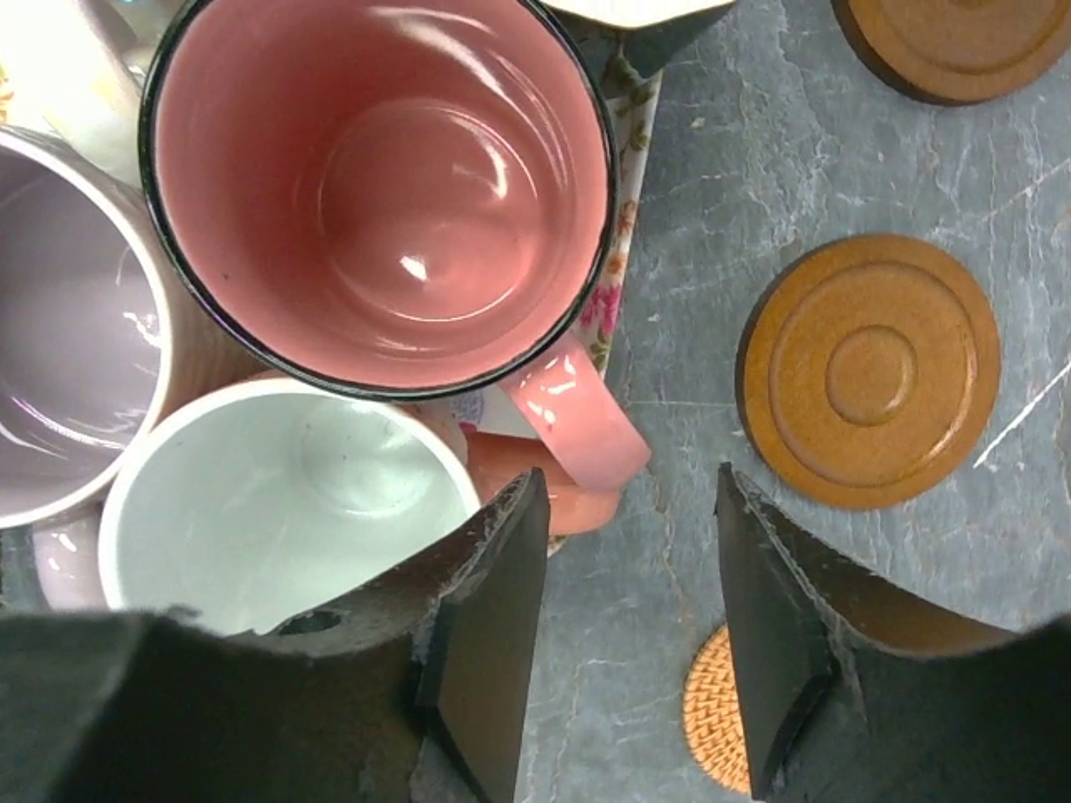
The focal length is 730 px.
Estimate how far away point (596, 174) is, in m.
0.148
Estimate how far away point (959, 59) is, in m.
0.270
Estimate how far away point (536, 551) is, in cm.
12.1
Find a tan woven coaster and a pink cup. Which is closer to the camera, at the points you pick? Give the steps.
Tan woven coaster: at (708, 698), depth ≈ 30.3 cm
Pink cup: at (379, 141), depth ≈ 23.1 cm
Comparison: 23.1 < 30.3
Answer: pink cup
